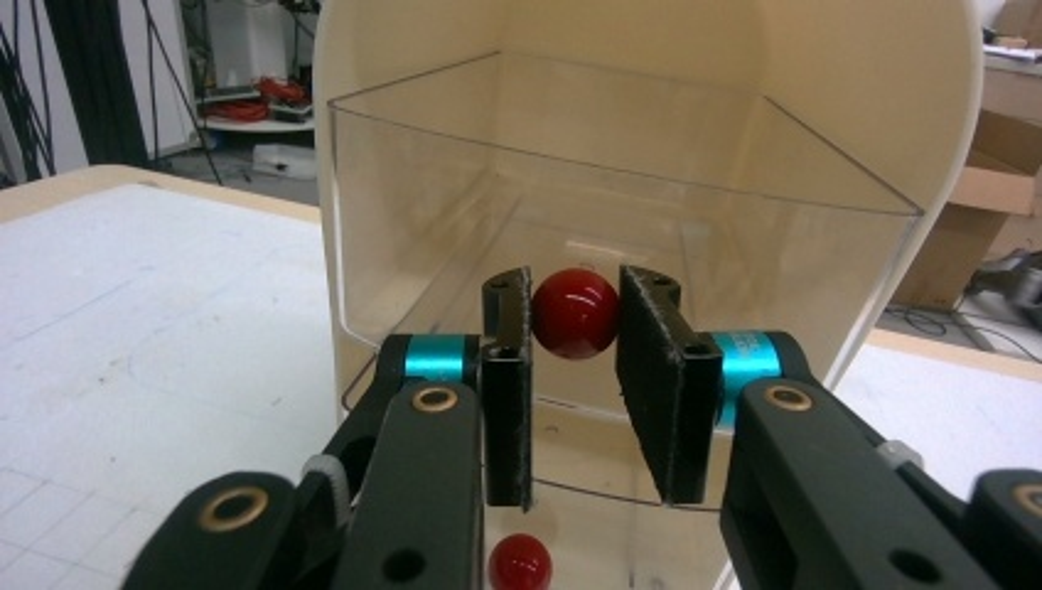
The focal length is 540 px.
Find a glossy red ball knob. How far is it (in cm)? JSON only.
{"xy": [576, 298], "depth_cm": 9.6}
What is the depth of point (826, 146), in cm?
15.6
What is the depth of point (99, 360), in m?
0.269
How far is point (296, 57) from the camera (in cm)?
302.5
